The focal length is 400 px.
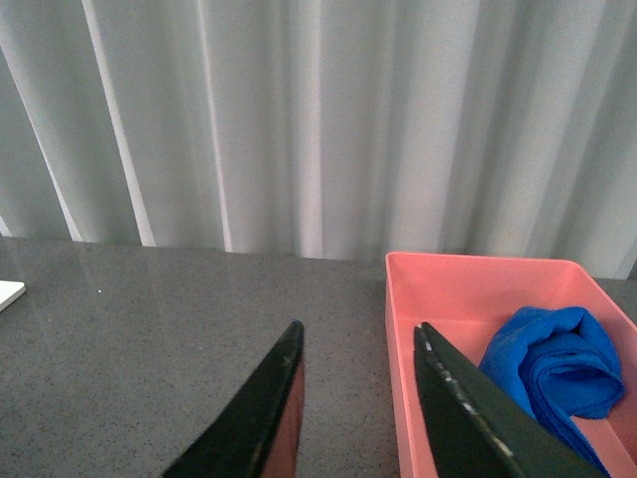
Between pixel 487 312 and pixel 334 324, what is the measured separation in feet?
0.689

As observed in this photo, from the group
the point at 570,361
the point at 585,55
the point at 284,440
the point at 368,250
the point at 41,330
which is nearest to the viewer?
the point at 284,440

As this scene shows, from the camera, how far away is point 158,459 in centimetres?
37.7

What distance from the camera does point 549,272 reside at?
1.675ft

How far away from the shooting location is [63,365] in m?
0.482

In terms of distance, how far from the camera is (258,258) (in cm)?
70.2

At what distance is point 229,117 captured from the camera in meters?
0.600

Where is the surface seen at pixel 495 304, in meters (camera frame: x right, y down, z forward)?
(0.240, 0.082, 0.537)

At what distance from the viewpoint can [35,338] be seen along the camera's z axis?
1.725 feet

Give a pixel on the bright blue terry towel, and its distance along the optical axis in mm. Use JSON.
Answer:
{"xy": [552, 369], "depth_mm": 370}

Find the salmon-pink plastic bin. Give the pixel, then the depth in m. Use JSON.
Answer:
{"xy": [418, 300], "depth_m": 0.541}

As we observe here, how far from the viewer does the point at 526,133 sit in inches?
21.97

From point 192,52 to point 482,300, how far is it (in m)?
0.536

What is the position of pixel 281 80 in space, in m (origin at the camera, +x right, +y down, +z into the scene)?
(-0.055, -0.242, 0.583)

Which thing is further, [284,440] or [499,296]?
[499,296]

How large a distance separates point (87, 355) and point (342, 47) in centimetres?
52.2

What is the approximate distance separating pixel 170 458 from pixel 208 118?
0.459 m

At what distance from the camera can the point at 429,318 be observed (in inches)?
21.76

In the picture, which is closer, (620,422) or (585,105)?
(620,422)
